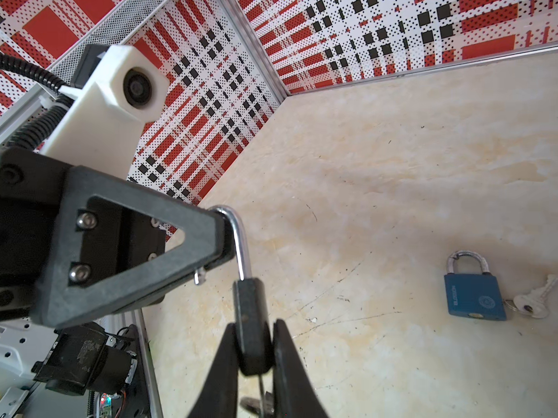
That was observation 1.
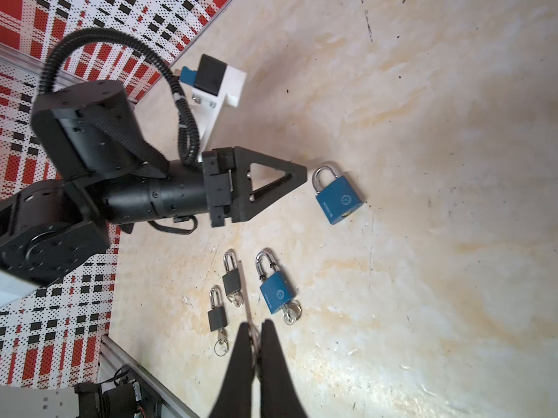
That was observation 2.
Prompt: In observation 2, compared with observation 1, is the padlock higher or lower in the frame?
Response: Higher.

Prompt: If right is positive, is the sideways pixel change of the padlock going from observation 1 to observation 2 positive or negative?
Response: Negative.

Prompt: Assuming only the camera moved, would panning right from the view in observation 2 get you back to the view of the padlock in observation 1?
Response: No.

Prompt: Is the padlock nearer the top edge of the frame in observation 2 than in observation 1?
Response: Yes.

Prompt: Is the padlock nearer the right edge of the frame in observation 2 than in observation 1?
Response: No.

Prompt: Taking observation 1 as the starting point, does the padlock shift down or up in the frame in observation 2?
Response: Up.

